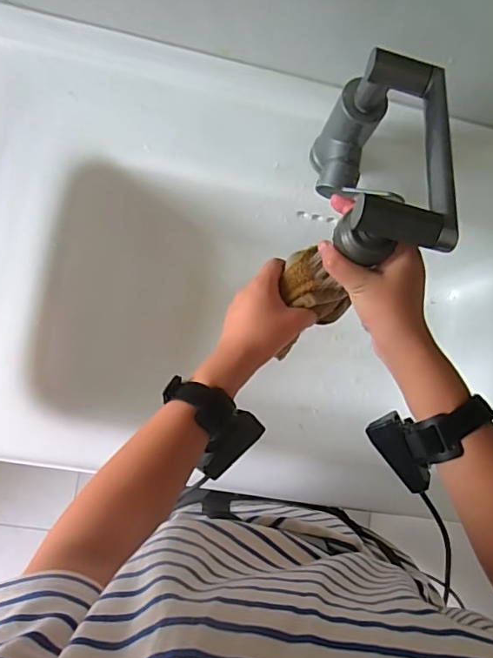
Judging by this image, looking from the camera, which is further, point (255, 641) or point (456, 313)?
point (456, 313)

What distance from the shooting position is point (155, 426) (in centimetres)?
40.7

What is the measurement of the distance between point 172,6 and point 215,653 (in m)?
0.568

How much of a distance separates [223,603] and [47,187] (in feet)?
1.616

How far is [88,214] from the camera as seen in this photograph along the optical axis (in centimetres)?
60.8

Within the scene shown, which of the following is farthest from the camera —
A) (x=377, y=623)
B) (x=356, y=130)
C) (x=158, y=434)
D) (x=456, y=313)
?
(x=456, y=313)

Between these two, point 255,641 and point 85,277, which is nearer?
point 255,641

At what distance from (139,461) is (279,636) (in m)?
0.200

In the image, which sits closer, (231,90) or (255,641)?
(255,641)

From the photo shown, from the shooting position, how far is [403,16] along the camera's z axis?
1.840 feet

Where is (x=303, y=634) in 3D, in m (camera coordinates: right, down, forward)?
(0.026, 0.140, 0.217)

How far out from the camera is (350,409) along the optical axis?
0.708m

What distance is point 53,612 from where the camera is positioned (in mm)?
265

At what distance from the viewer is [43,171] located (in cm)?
58.8

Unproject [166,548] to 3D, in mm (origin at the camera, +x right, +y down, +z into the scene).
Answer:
(-48, 134, 299)

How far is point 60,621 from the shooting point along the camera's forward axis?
0.845 ft

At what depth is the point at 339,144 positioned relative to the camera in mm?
565

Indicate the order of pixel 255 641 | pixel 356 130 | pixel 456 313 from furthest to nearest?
pixel 456 313
pixel 356 130
pixel 255 641

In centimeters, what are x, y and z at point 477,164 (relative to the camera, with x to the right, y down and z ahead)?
(30.6, -21.1, 69.3)

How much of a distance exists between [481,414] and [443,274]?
385 millimetres

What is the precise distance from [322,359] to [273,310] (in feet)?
0.925

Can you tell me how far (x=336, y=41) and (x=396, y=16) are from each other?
0.212 feet

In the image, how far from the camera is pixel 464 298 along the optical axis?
705 millimetres
